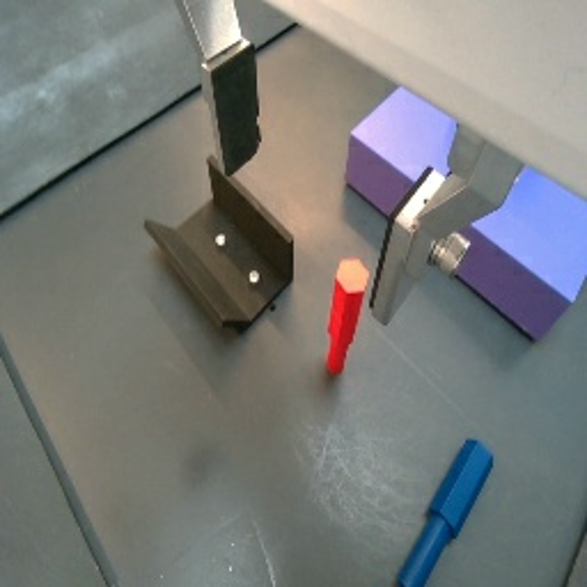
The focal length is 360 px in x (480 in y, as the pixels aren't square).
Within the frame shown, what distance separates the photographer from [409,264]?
0.112m

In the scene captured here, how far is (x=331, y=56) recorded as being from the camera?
54.3 cm

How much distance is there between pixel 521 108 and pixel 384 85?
506 mm

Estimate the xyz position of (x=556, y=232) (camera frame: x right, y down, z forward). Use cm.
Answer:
(24.2, -4.1, 31.9)

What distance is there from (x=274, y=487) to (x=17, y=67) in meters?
0.433

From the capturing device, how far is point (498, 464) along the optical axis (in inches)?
11.19

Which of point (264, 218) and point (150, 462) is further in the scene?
point (264, 218)

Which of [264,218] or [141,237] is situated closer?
[264,218]

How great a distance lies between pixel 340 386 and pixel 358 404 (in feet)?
0.063

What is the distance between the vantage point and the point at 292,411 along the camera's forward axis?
0.302 m

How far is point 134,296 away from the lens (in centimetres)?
35.0

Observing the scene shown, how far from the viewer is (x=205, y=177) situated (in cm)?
42.4

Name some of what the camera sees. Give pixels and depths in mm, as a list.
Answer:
- red peg (342,315): 250 mm
- board (542,239): 315 mm

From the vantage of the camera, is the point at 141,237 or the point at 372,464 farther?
the point at 141,237

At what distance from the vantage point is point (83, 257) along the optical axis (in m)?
0.370

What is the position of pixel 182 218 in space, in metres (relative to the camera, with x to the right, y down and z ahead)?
(-0.116, -0.062, 0.395)

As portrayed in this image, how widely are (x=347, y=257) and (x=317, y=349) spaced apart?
8.8 centimetres

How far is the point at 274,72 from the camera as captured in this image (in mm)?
521
